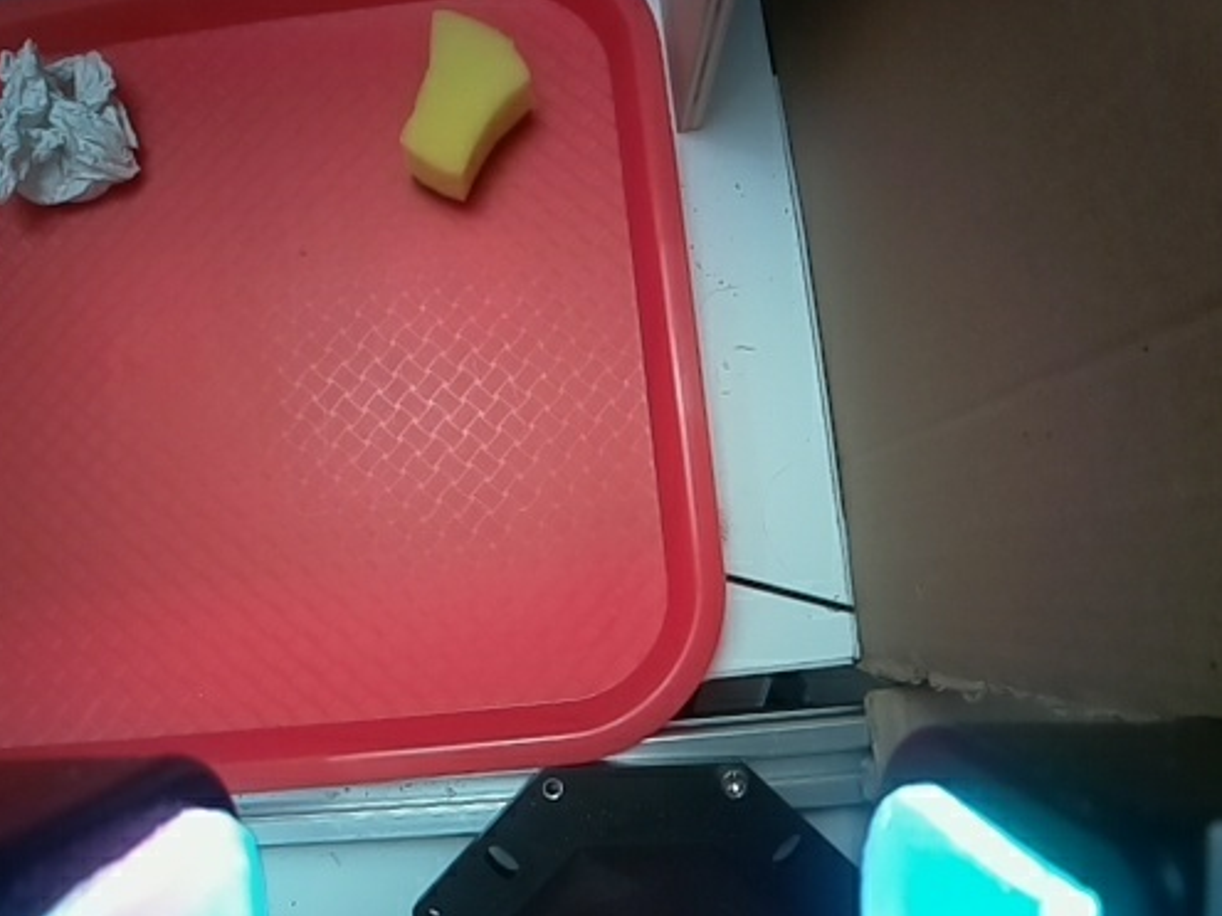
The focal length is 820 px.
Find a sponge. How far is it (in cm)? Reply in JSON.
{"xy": [465, 104], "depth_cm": 27.5}
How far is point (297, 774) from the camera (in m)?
0.279
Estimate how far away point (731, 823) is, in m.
0.274
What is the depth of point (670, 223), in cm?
28.6
